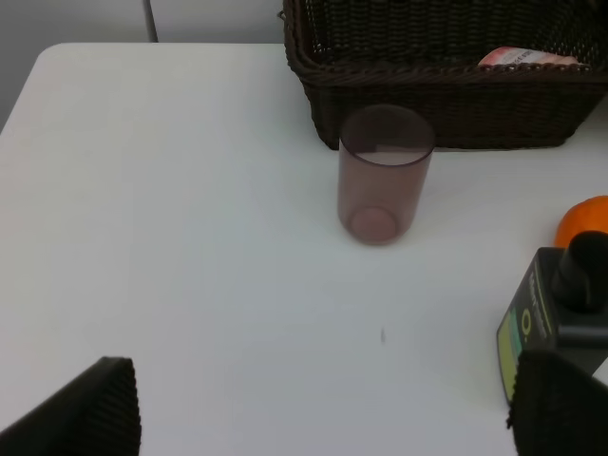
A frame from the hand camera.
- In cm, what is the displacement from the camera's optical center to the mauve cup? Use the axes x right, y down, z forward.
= 5.2, -3.8, 39.9
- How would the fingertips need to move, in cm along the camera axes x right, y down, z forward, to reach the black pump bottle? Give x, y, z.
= 12.7, 1.6, 18.2
